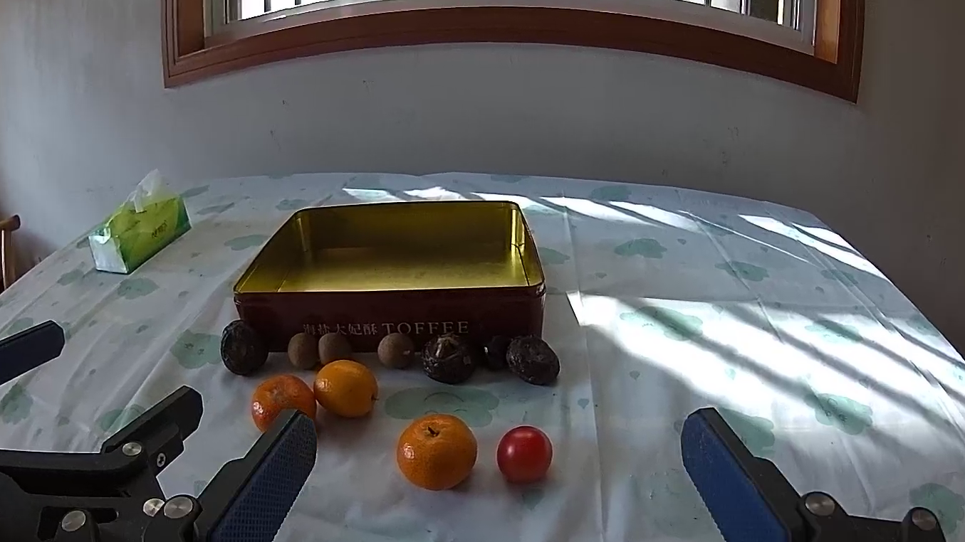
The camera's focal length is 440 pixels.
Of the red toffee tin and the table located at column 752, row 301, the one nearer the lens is the red toffee tin.
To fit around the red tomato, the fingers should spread 2.9 cm.
